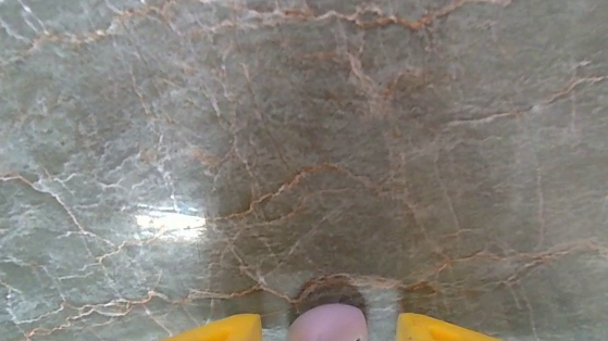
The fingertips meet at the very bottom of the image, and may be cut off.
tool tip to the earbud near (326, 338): 4 mm.
